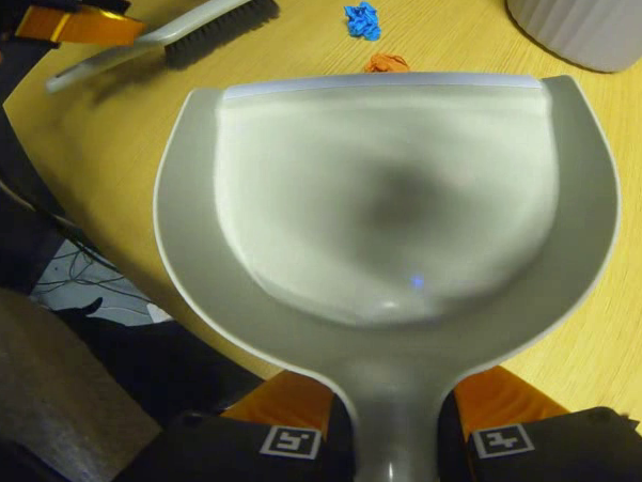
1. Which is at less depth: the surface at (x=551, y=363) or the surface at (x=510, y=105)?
the surface at (x=510, y=105)
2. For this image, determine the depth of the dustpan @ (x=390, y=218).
0.159 meters
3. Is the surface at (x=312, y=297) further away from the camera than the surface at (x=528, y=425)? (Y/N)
Y
